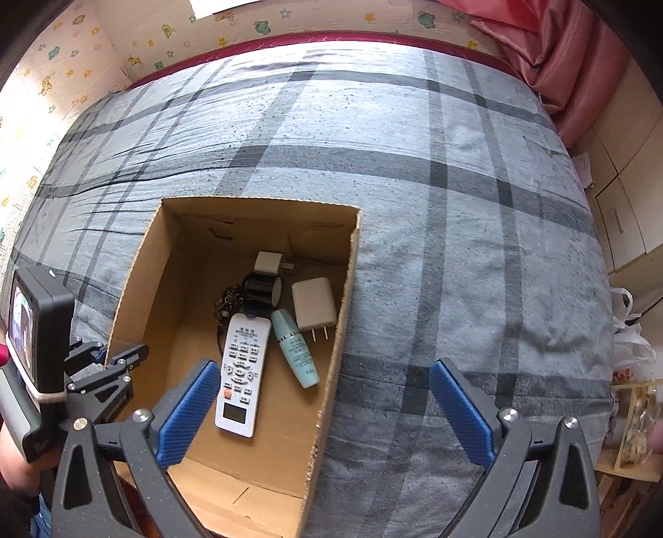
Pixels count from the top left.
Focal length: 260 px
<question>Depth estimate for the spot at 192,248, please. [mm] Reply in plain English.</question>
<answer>The camera sees the spot at 192,248 at a depth of 294 mm.</answer>
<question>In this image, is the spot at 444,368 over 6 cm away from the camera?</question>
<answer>Yes.</answer>
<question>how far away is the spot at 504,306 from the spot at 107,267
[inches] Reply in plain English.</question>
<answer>The real-world distance between the spot at 107,267 and the spot at 504,306 is approximately 25.3 in.</answer>
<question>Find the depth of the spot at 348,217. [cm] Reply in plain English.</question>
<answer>The camera is separated from the spot at 348,217 by 20.9 cm.</answer>
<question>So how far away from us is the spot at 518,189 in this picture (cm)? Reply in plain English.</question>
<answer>From the lens, the spot at 518,189 is about 30.9 cm away.</answer>
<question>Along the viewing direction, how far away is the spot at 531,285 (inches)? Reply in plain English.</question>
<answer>From the viewpoint of this photo, the spot at 531,285 is 10.2 in away.</answer>
